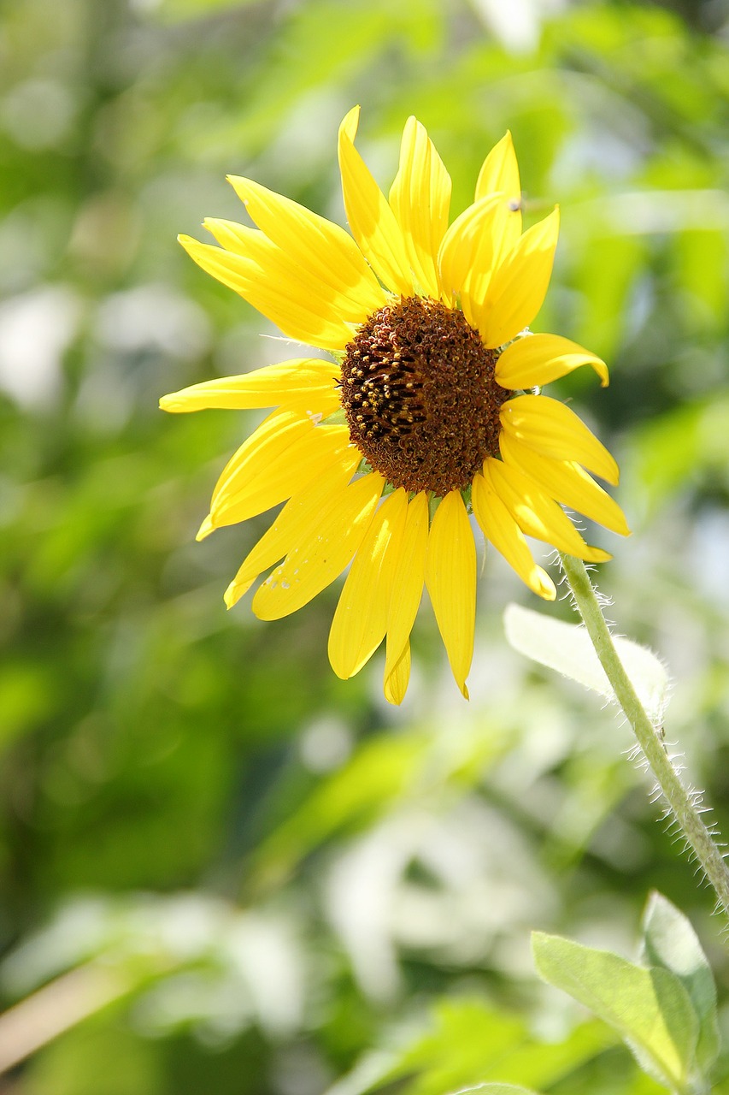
Prompt: Which is further off, the green stem seen at column 647, row 732 or the flower disc florets?
Response: The flower disc florets

Prompt: In the actual world, the yellow sunflower seen at column 402, row 401 is how far from the green leaf seen at column 684, row 966? A rough figure will do. Spell it out.
Response: Nine centimetres

Prompt: How much deeper does the spot at column 364, row 461 sit in the image than the green leaf seen at column 684, row 966? A rough figure will do. Spell it out.
Response: Four centimetres

